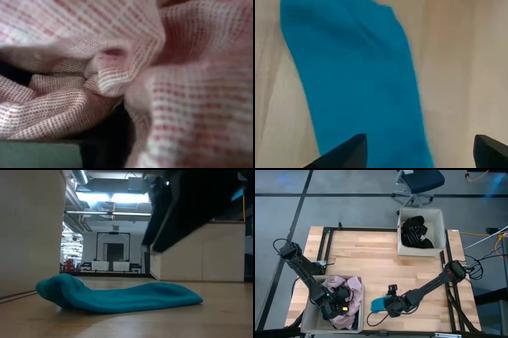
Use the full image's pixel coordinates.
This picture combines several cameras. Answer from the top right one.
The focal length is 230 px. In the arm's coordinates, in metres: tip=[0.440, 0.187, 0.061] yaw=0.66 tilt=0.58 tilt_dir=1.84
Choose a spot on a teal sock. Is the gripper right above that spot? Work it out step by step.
Teal sock: at (359, 101)
Spot straight below the gripper: (394, 148)
Error right in the image ≈ -0.025 m
Error up in the image ≈ 0.032 m
Image right, in the arm's axes = (cos(yaw), sin(yaw)) = (cos(0.66), sin(0.66)) = (0.790, 0.613)
Image up, in the arm's axes = (-sin(yaw), cos(yaw)) = (-0.613, 0.790)
Move = error right × image right + error up × image up = -0.025 × (0.790, 0.613) + 0.032 × (-0.613, 0.790) = (-0.039, 0.010) m
New position = tip + move = (0.440, 0.187) + (-0.039, 0.010) = (0.401, 0.197) m
Distance to move = √((-0.039)² + 0.010²) = 0.040 m
Lined up (within 0.02 m)? 0.040 ≥ 0.02, so no
